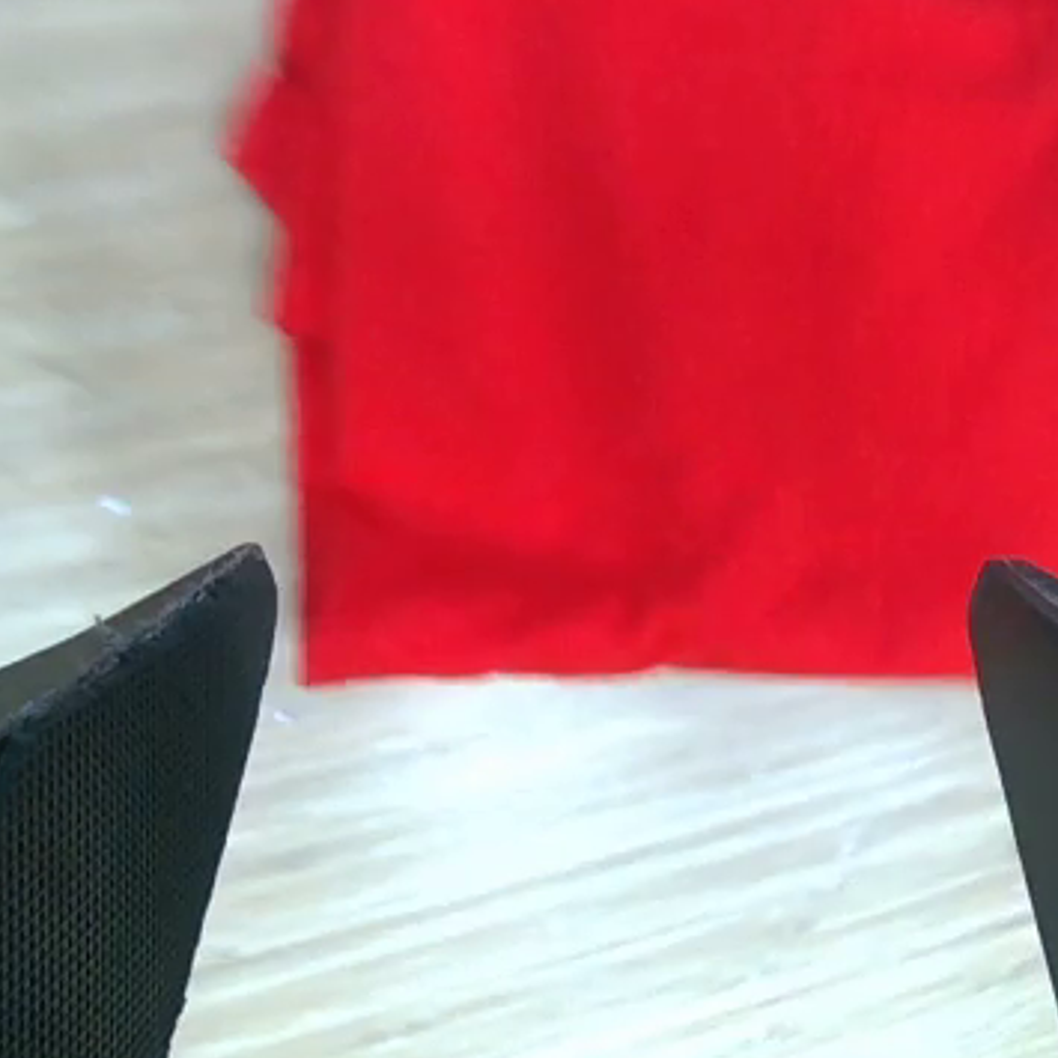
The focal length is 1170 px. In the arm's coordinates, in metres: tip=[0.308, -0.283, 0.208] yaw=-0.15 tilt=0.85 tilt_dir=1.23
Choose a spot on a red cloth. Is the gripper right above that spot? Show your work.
Red cloth: at (692, 272)
Going straight down, the gripper lands at: (501, 478)
Error right in the picture ≈ 0.054 m
Error up in the picture ≈ 0.057 m
Picture right, in the arm's axes = (cos(yaw), sin(yaw)) = (cos(-0.15), sin(-0.15)) = (0.989, -0.149)
Picture up, in the arm's axes = (-sin(yaw), cos(yaw)) = (0.149, 0.989)
Move = error right · picture right + error up · picture up = 0.054 · (0.989, -0.149) + 0.057 · (0.149, 0.989) = (0.062, 0.048) m
Target = tip + move = (0.308, -0.283) + (0.062, 0.048) = (0.370, -0.235) m
Distance to move = √(0.062² + 0.048²) = 0.078 m
Lined up (within 0.02 m)? 0.078 ≥ 0.02, so no
